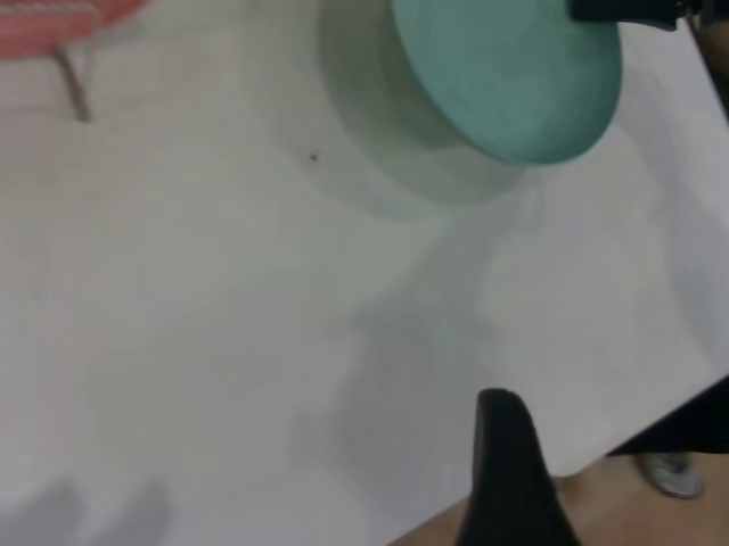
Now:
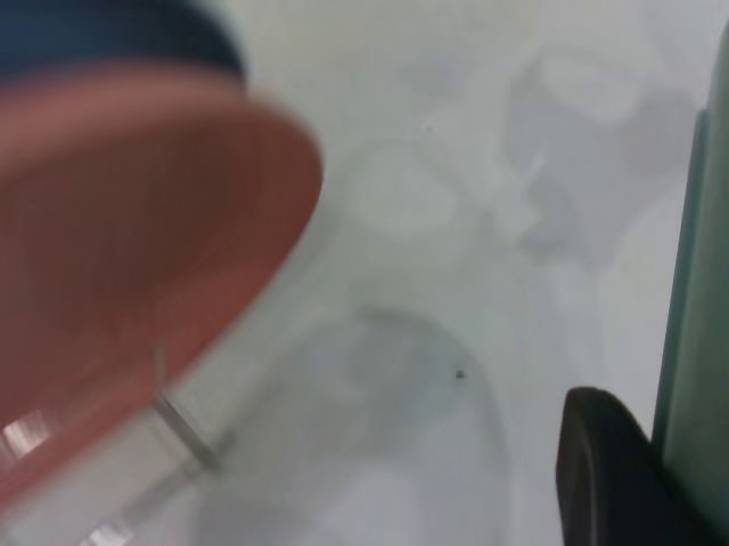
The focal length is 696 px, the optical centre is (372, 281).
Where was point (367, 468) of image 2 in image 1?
[207, 178]
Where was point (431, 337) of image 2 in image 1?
[301, 119]
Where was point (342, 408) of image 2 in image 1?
[204, 129]
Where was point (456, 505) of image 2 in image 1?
[268, 238]
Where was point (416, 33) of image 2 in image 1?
out of view
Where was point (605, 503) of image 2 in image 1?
on the gripper
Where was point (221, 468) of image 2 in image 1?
[86, 118]
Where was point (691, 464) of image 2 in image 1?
on the gripper
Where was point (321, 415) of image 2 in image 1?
[185, 125]
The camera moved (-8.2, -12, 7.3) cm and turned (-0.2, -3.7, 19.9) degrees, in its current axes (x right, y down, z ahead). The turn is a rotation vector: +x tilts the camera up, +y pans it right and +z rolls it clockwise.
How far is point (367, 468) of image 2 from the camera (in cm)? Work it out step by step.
Same point in image 1: (207, 178)
Lens distortion: small
Without the rotation = (207, 178) rotated by (0.2, 3.7, -19.9) degrees = (228, 231)
Parallax in y = 231 - 468 = -237 px
Pixels from centre = 231 - 281 = -50 px
Depth = (focal length * move down - pixels from centre * move ahead) / parallax = (696 * (-12) - (-50) * 7.3) / (-237) = (-8352 - (-365)) / (-237) = -7987 / (-237) = 33.7 cm
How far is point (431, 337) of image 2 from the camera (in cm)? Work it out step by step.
Same point in image 1: (301, 119)
Lens distortion: small
Without the rotation = (301, 119) rotated by (0.2, 3.7, -19.9) degrees = (294, 144)
Parallax in y = 144 - 337 = -193 px
Pixels from centre = 144 - 281 = -137 px
Depth = (focal length * move down - pixels from centre * move ahead) / parallax = (696 * (-12) - (-137) * 7.3) / (-193) = (-8352 - (-1000.1)) / (-193) = -7351.9 / (-193) = 38.1 cm
